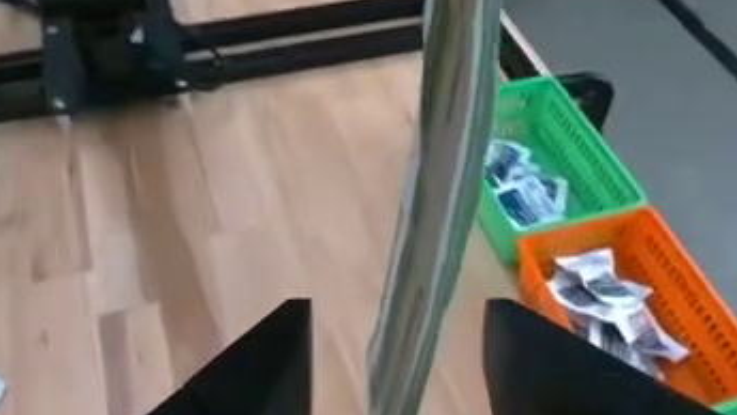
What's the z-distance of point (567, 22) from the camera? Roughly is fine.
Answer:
~219 cm.
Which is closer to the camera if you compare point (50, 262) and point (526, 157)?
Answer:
Point (50, 262).
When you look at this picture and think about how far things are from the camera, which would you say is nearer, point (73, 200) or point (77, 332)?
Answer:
Point (77, 332).
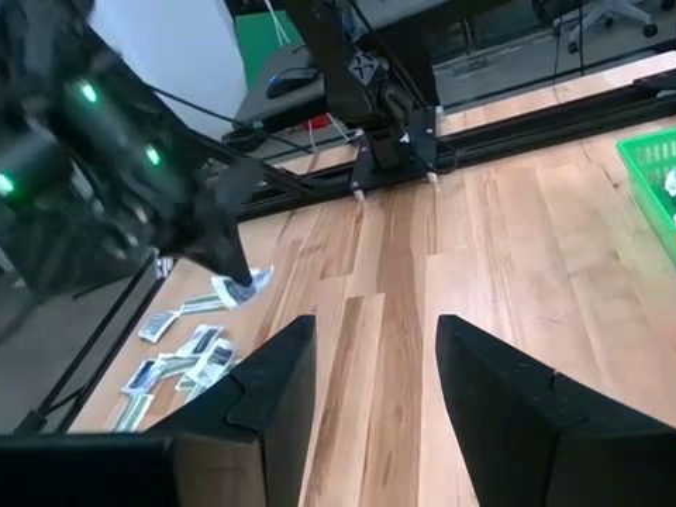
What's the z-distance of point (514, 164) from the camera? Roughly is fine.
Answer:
~58 cm.
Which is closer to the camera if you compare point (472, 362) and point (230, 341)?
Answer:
Point (472, 362).
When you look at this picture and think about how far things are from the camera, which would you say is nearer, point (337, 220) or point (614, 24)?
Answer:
Point (337, 220).
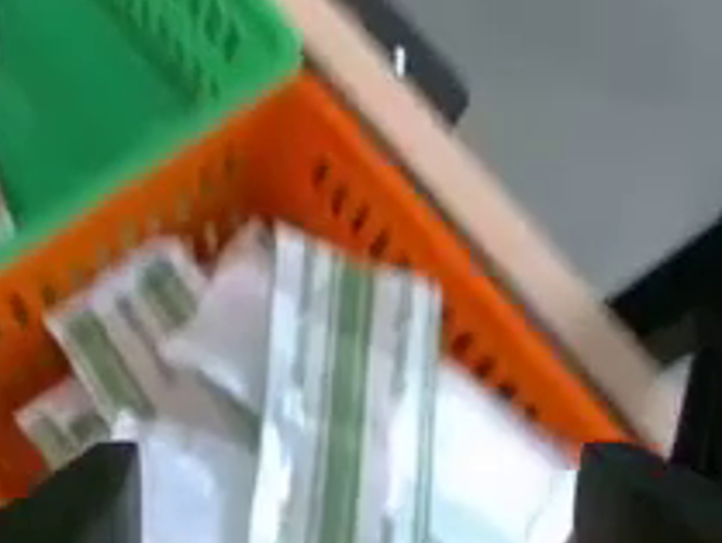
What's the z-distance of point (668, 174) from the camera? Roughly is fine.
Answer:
~130 cm.
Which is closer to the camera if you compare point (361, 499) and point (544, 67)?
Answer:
Point (361, 499).
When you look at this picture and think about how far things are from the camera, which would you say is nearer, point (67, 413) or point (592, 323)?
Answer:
Point (67, 413).
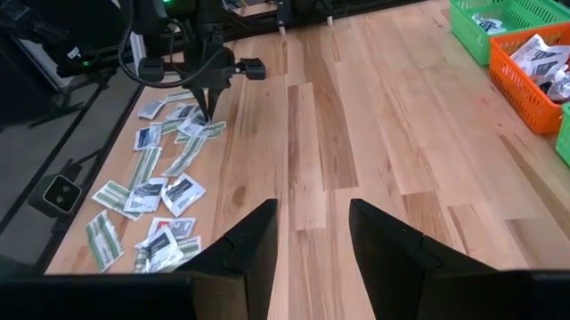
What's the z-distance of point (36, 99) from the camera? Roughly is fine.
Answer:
~233 cm.
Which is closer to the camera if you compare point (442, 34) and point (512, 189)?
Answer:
Point (512, 189).
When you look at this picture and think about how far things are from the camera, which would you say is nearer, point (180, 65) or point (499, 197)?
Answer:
Point (499, 197).
